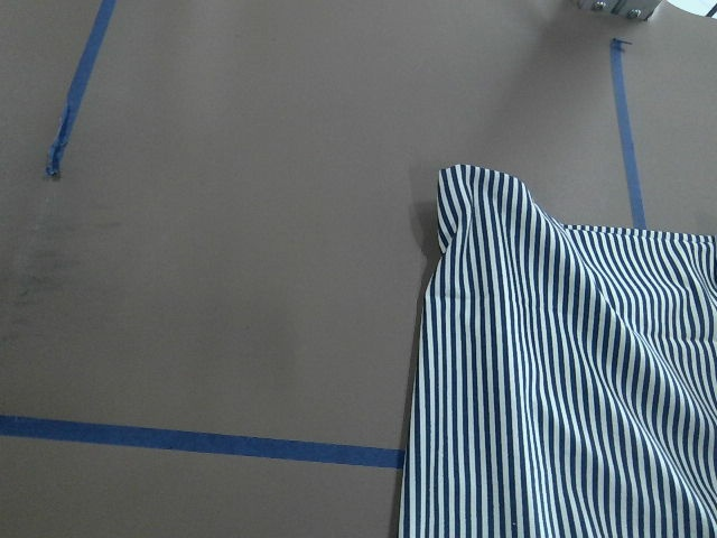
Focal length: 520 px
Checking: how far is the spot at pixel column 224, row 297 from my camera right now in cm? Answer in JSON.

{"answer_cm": 30.7}

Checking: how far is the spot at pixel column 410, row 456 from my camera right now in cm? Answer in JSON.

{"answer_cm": 28.7}

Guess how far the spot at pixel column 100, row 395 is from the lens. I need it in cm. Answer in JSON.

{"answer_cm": 27.7}

